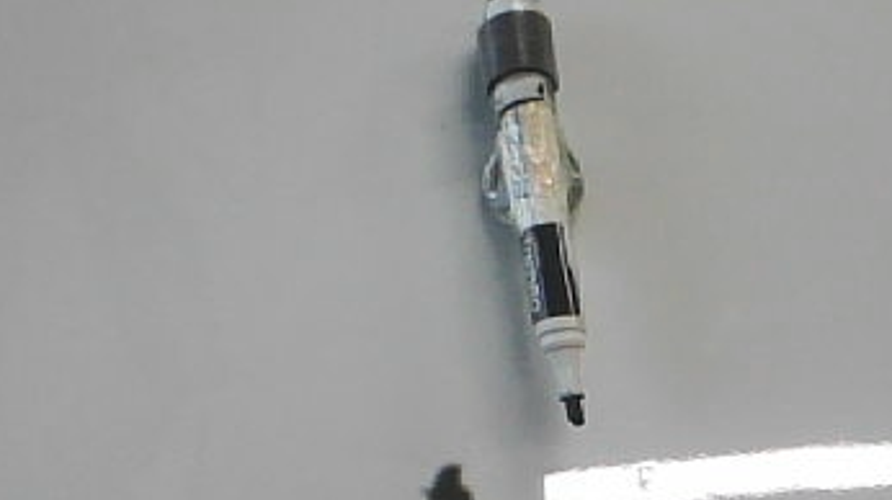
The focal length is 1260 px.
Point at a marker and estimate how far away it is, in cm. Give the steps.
Location: (532, 176)
Edge pixels: (491, 205), (576, 202)
Size in the image = sqrt((576 - 491)^2 + (205 - 202)^2) = 85 px
True size: about 2.7 cm
Depth = focal length * true size / size in the image = 1260 * 2.7 / 85 = 40.0 cm
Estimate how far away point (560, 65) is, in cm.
40.5
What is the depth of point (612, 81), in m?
0.402
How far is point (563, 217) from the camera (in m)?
0.370
